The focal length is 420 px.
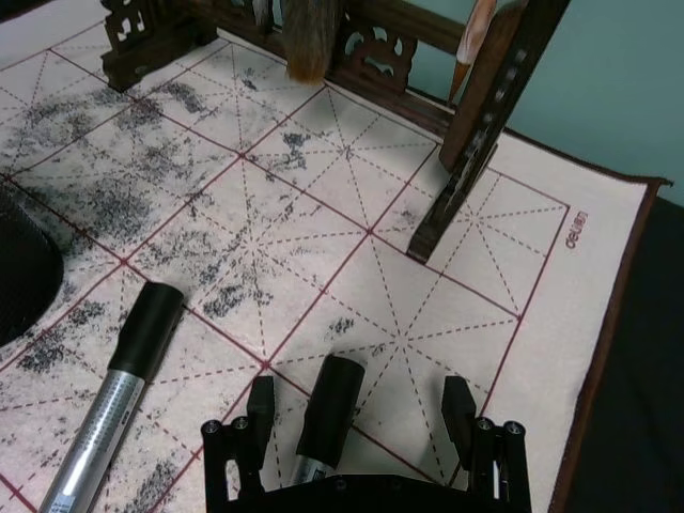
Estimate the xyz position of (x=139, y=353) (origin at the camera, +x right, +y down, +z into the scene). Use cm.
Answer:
(-9.0, 4.4, 18.9)

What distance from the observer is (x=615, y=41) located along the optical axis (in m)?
0.258

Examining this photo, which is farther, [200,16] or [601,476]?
[200,16]

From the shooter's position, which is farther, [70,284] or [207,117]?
[207,117]

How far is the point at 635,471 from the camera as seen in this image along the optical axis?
192 mm

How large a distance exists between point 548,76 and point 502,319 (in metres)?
0.179

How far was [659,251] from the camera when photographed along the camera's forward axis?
26.3 cm

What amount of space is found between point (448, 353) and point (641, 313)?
0.119 metres

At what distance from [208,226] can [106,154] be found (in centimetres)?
9.2

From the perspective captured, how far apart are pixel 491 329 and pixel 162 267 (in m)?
0.182

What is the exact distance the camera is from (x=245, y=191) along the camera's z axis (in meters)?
0.263

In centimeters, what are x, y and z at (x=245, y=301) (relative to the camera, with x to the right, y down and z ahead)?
(-5.0, 2.4, 22.4)

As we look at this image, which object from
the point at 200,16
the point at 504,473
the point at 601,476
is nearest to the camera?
the point at 504,473

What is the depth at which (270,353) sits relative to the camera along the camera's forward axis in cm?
21.1

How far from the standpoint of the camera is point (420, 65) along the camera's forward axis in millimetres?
313

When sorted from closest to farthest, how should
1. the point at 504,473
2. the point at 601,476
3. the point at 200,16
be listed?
the point at 504,473
the point at 601,476
the point at 200,16

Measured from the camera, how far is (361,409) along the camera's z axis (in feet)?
0.654

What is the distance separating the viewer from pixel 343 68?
0.788ft

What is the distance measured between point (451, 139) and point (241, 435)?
0.590 feet

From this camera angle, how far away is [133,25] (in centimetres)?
28.9

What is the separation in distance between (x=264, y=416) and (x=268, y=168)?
17.6cm

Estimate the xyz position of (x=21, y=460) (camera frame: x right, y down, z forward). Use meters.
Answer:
(-0.134, 0.086, 0.176)
